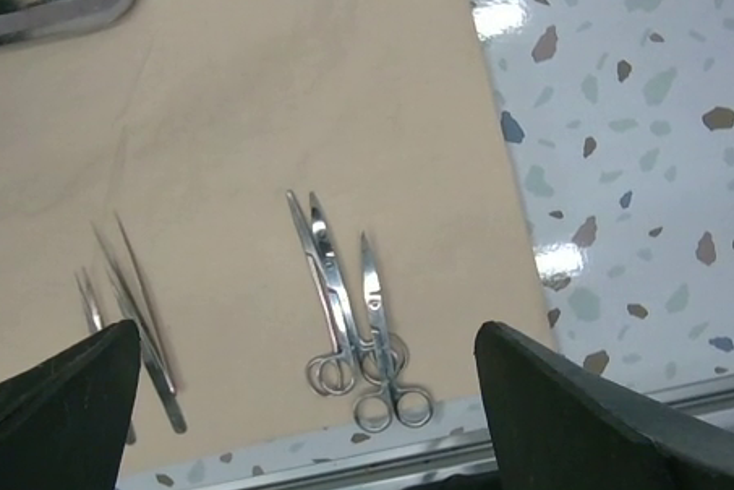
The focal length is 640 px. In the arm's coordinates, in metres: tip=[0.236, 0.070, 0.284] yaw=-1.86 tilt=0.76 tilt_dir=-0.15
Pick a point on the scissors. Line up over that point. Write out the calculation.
Scissors: pixel (399, 401)
Going straight down, the gripper lands at: (365, 238)
Error right in the image ≈ 0.025 m
Error up in the image ≈ -0.111 m
Image right, in the arm's axes = (cos(yaw), sin(yaw)) = (cos(-1.86), sin(-1.86)) = (-0.285, -0.958)
Image up, in the arm's axes = (-sin(yaw), cos(yaw)) = (0.958, -0.285)
Move = error right · image right + error up · image up = 0.025 · (-0.285, -0.958) + (-0.111) · (0.958, -0.285) = (-0.113, 0.008) m
Goal = tip + move = (0.236, 0.070) + (-0.113, 0.008) = (0.123, 0.078) m
Distance to move = √((-0.113)² + 0.008²) = 0.113 m
Lined up before moving (within 0.02 m)? 0.113 ≥ 0.02, so no
